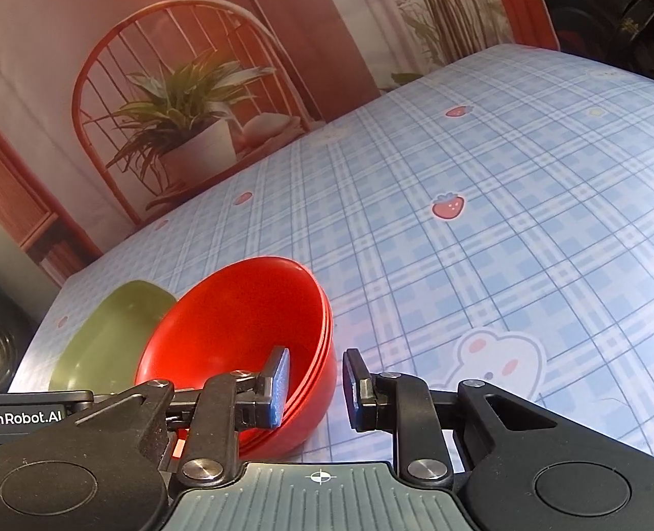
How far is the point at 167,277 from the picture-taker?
1.312 feet

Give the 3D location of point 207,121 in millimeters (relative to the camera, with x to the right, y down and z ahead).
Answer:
(-202, -247, 596)

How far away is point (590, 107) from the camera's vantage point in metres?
0.258

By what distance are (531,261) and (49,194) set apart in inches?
31.92

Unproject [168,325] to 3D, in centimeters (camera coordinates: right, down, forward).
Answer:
(-8.3, 3.1, 18.6)

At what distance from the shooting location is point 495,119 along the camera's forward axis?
313 millimetres

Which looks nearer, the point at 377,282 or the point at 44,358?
the point at 377,282

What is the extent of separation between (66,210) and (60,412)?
0.714m

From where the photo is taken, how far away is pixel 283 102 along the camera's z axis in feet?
1.983

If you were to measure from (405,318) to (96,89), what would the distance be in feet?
2.079

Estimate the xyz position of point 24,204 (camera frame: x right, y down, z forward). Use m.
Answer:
(-0.641, -0.132, 0.614)

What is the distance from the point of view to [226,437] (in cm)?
6.6

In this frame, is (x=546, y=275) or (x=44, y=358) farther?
(x=44, y=358)

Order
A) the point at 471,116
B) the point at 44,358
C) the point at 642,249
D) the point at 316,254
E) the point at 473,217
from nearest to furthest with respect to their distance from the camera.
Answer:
the point at 642,249 < the point at 473,217 < the point at 316,254 < the point at 471,116 < the point at 44,358

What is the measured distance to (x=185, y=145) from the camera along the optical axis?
0.614 m

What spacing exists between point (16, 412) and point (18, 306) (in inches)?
60.96

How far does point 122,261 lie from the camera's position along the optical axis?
1.719 ft

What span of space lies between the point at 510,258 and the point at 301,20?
20.41 inches

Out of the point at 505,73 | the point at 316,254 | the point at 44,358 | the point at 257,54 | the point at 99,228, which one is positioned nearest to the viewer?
the point at 316,254

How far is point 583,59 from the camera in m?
0.336

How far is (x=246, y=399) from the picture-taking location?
0.090m

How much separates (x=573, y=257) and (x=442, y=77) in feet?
1.203

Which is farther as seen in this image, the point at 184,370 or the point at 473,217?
the point at 473,217
